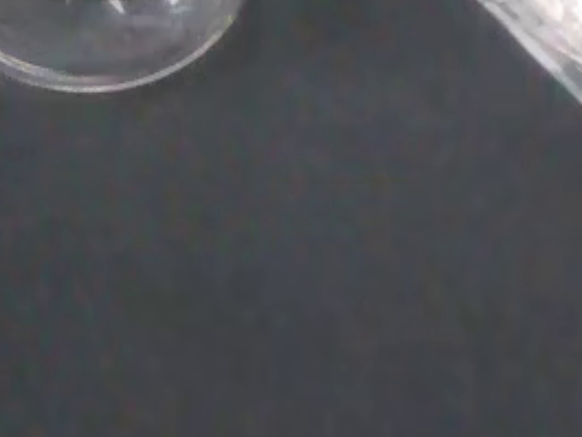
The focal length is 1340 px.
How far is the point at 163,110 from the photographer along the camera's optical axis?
255 mm

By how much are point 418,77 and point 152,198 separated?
0.056 m

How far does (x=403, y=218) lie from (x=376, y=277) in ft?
0.042

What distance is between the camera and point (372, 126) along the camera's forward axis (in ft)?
0.835

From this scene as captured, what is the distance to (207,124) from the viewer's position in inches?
10.01

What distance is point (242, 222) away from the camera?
0.247 meters

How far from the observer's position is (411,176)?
25.1 centimetres

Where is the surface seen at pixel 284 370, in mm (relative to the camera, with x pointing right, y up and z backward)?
(-1, -27, -238)

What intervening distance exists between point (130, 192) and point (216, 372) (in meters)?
0.038

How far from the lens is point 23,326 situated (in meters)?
0.240

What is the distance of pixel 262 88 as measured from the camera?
0.257m

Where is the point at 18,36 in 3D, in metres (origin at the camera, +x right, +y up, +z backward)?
(-0.049, 0.033, -0.253)

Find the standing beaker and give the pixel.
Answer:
(99, 18)

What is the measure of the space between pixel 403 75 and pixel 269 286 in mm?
50

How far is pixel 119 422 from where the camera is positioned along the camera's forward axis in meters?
0.234
